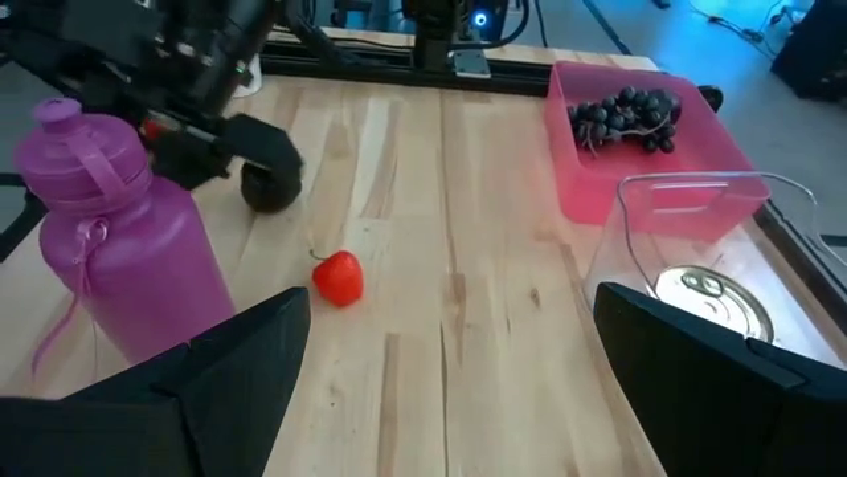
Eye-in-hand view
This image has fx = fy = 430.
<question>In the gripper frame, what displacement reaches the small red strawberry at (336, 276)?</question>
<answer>The gripper should go 0.077 m to the left, 0.094 m down and 0.209 m forward.</answer>
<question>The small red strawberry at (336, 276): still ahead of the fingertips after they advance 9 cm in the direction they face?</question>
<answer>yep</answer>
